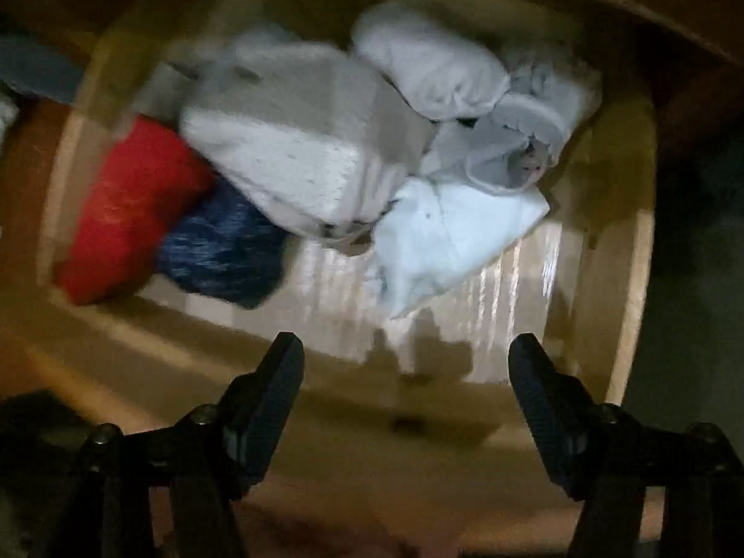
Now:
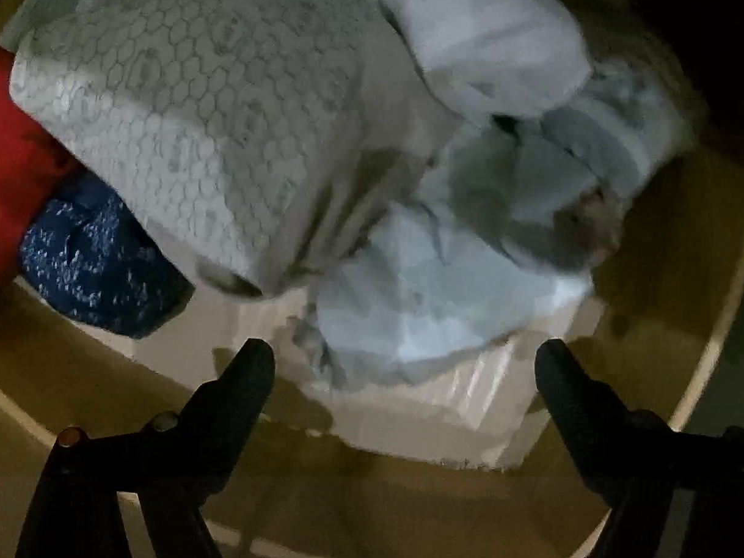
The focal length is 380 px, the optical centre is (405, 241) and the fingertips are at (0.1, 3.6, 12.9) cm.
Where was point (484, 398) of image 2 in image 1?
[507, 308]
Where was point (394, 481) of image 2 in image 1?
[446, 370]
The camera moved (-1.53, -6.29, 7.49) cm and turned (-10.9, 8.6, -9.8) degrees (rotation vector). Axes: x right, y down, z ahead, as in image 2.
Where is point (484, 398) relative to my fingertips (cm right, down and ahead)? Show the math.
In image 1: (507, 308)
Lens distortion: small
Without the rotation = (507, 308) rotated by (10.9, -8.6, 9.8) degrees = (440, 245)
Shift in y = 245 - 398 = -153 px
Pixels from centre = 245 - 241 = 4 px
Depth = (focal length × move down - pixels from centre × move ahead) / shift = (380 × (-6.29) - 4 × 7.49) / (-153) = (-2390.2 - 29.96) / (-153) = -2420.16 / (-153) = 15.8 cm
Right of the camera ≈ 3.5 cm
Down from the camera ≈ 7.1 cm
Offset = (right, down, depth) - fingertips = (3.5, 7.1, 15.8) - (0.1, 3.6, 12.9) = (3.4, 3.5, 2.9) cm
Between the fingers? no
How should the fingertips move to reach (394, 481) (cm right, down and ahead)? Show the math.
In image 1: (446, 370)
Lens distortion: too large to triangulate
Estimated depth ≈ 15.7 cm
Right of the camera ≈ -0.5 cm
Down from the camera ≈ 11.6 cm
Offset = (right, down, depth) - fingertips = (-0.5, 11.6, 15.7) - (0.1, 3.6, 12.9) = (-0.6, 8.0, 2.8) cm
Between the fingers? no
